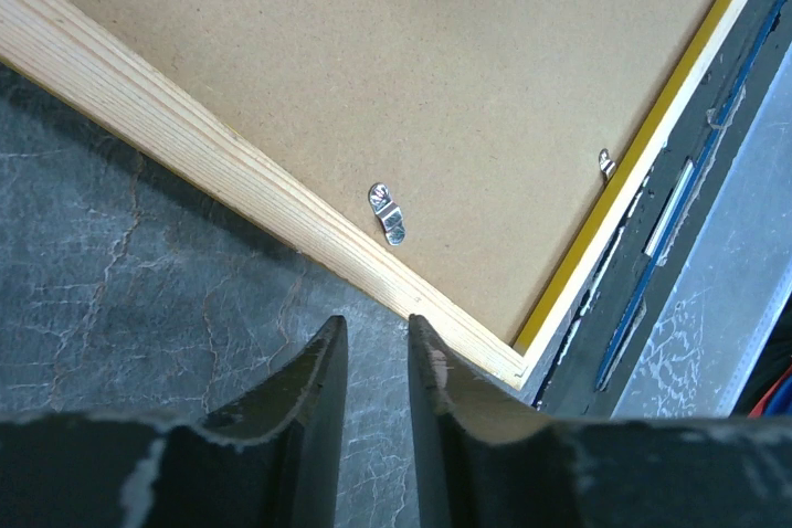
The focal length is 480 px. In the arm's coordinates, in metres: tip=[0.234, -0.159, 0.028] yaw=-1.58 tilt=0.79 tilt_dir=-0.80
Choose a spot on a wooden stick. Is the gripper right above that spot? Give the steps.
Wooden stick: at (38, 33)
Going straight down, the gripper lands at: (335, 299)
Gap right in the image ≈ -0.072 m
Gap up in the image ≈ 0.079 m
Image right, in the arm's axes = (cos(yaw), sin(yaw)) = (cos(-1.58), sin(-1.58)) = (-0.009, -1.000)
Image up, in the arm's axes = (-sin(yaw), cos(yaw)) = (1.000, -0.009)
Move = gap right × image right + gap up × image up = -0.072 × (-0.009, -1.000) + 0.079 × (1.000, -0.009) = (0.080, 0.071) m
New position = tip + move = (0.234, -0.159) + (0.080, 0.071) = (0.314, -0.088) m
Distance to move = √(0.080² + 0.071²) = 0.107 m
Lined up (within 0.02 m)? 0.107 ≥ 0.02, so no
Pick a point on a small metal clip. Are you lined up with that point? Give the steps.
Small metal clip: at (386, 209)
Going straight down, the gripper lands at: (335, 299)
Gap right in the image ≈ 0.014 m
Gap up in the image ≈ 0.032 m
Image right, in the arm's axes = (cos(yaw), sin(yaw)) = (cos(-1.58), sin(-1.58)) = (-0.009, -1.000)
Image up, in the arm's axes = (-sin(yaw), cos(yaw)) = (1.000, -0.009)
Move = gap right × image right + gap up × image up = 0.014 × (-0.009, -1.000) + 0.032 × (1.000, -0.009) = (0.032, -0.014) m
New position = tip + move = (0.234, -0.159) + (0.032, -0.014) = (0.266, -0.173) m
Distance to move = √(0.032² + (-0.014)²) = 0.035 m
Lined up (within 0.02 m)? 0.035 ≥ 0.02, so no
